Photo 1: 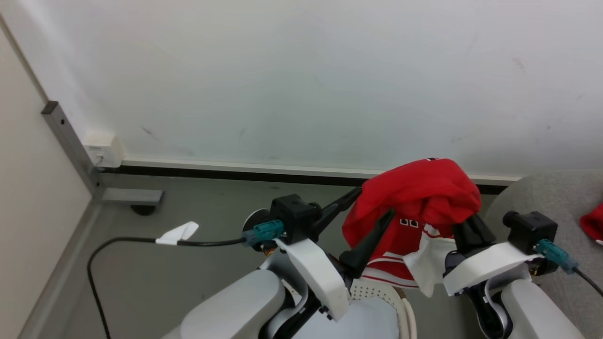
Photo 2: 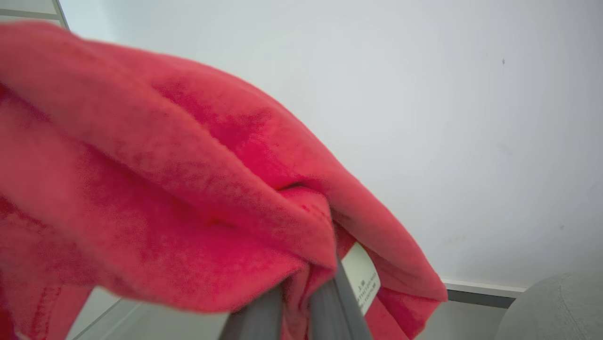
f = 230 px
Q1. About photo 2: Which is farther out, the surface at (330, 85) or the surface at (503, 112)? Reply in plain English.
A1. Checking the surface at (330, 85) against the surface at (503, 112), the farther from the camera turns out to be the surface at (330, 85).

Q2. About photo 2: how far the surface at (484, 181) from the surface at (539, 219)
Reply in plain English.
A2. The distance from the surface at (484, 181) to the surface at (539, 219) is 14.3 cm.

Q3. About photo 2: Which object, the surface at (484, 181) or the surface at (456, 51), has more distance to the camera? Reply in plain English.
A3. When the surface at (484, 181) and the surface at (456, 51) are compared by camera distance, the farther is the surface at (484, 181).

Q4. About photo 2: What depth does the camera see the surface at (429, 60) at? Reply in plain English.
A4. The surface at (429, 60) lies at roughly 42.9 cm from the camera.

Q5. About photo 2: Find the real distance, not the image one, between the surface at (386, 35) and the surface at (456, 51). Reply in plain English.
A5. The actual distance between the surface at (386, 35) and the surface at (456, 51) is close to 13.1 cm.

